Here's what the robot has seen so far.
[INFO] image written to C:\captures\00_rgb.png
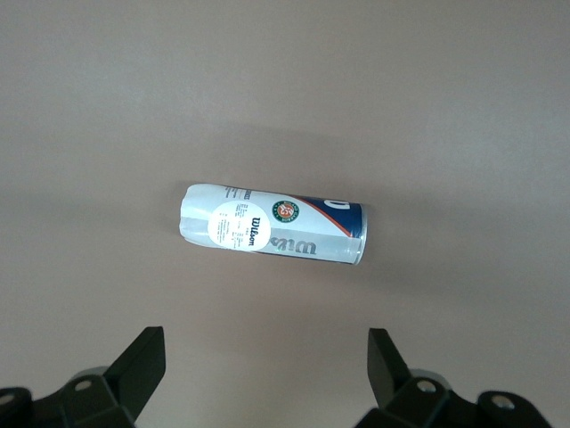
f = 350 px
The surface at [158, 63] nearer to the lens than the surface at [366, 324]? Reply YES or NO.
YES
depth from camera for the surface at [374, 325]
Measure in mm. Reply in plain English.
Along the camera's viewing axis, the surface at [374, 325] is 490 mm out.
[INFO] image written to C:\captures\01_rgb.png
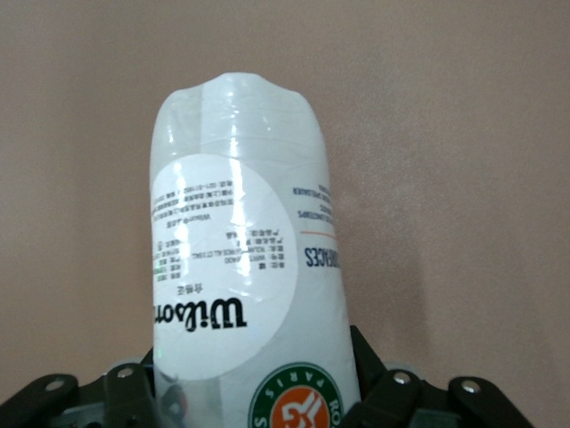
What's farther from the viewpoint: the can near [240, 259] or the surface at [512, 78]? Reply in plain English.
Between the surface at [512, 78] and the can near [240, 259], the one that lies farther from the camera is the surface at [512, 78].
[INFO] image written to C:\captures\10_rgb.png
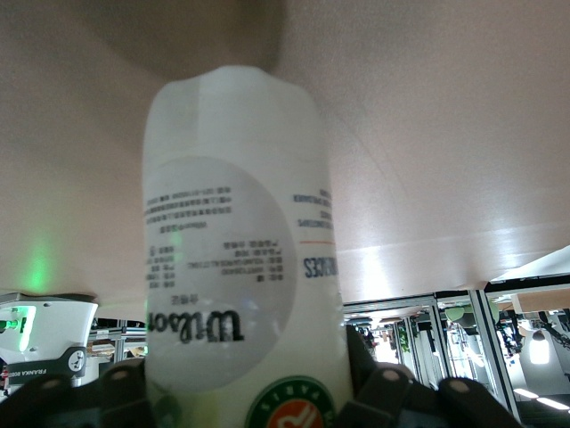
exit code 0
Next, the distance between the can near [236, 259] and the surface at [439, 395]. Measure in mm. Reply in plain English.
The can near [236, 259] and the surface at [439, 395] are 76 mm apart.
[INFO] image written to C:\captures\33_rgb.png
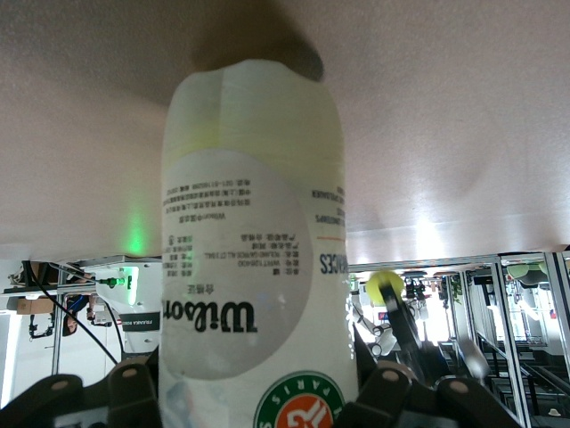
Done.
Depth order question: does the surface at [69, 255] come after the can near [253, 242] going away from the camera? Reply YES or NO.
YES
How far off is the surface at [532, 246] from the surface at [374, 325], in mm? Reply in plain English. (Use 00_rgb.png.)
Between the surface at [374, 325] and the surface at [532, 246], the distance is 240 mm.
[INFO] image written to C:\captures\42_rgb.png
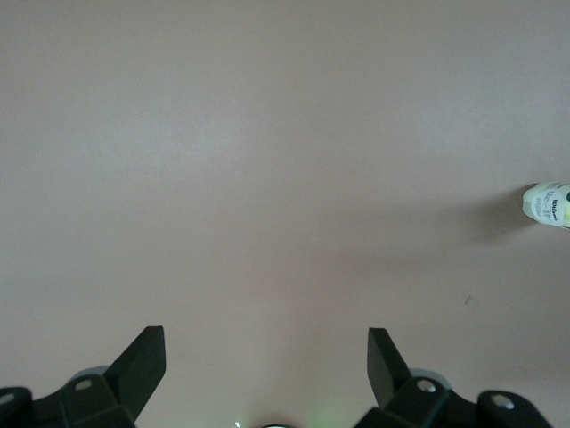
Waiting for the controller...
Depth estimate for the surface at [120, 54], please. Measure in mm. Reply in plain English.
In camera coordinates, the surface at [120, 54] has a depth of 607 mm.
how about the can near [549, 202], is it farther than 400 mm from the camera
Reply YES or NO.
YES
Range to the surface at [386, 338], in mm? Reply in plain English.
The scene depth at the surface at [386, 338] is 138 mm.
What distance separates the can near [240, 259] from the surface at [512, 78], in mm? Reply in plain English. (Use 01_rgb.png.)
The can near [240, 259] and the surface at [512, 78] sit about 161 mm from each other.
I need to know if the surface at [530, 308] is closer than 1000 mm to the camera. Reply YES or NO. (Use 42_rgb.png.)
YES
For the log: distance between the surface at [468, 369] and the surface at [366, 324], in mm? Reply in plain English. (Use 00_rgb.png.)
Going straight from the surface at [468, 369] to the surface at [366, 324] covers 174 mm.
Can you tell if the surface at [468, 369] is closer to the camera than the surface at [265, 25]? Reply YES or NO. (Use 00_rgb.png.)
NO
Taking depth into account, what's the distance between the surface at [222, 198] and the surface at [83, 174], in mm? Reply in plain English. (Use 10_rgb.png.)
The Euclidean distance from the surface at [222, 198] to the surface at [83, 174] measures 180 mm.
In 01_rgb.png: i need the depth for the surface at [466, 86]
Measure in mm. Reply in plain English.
The z-distance from the camera to the surface at [466, 86] is 172 mm.
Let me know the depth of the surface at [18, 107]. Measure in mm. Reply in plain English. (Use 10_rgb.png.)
The z-distance from the camera to the surface at [18, 107] is 171 mm.
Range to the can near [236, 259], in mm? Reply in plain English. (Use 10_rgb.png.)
The estimated depth of the can near [236, 259] from the camera is 103 mm.
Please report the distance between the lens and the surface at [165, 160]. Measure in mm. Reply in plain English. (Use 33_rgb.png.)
The camera is separated from the surface at [165, 160] by 122 mm.
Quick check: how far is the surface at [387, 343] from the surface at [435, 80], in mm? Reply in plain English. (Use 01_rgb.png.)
The estimated distance from the surface at [435, 80] to the surface at [387, 343] is 133 mm.
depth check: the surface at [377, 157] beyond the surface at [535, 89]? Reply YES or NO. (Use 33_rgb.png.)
YES
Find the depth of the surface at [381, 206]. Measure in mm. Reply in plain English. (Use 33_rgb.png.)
The surface at [381, 206] has a depth from the camera of 377 mm.
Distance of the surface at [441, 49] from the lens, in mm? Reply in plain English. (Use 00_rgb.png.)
The camera is separated from the surface at [441, 49] by 414 mm.
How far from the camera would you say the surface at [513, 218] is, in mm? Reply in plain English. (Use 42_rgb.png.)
The estimated depth of the surface at [513, 218] from the camera is 636 mm.
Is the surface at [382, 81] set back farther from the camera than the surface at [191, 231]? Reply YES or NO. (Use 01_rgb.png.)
YES
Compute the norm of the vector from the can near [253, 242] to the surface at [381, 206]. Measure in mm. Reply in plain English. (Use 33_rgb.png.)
The direct distance between the can near [253, 242] and the surface at [381, 206] works out to 297 mm.
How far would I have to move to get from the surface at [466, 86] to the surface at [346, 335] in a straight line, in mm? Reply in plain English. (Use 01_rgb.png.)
The surface at [346, 335] lies at a distance from the surface at [466, 86] of about 139 mm.
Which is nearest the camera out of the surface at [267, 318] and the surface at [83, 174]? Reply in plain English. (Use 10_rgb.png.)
Of the surface at [267, 318] and the surface at [83, 174], the camera is closer to the surface at [267, 318].
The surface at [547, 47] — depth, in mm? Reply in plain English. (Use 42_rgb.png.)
The distance between the lens and the surface at [547, 47] is 594 mm.
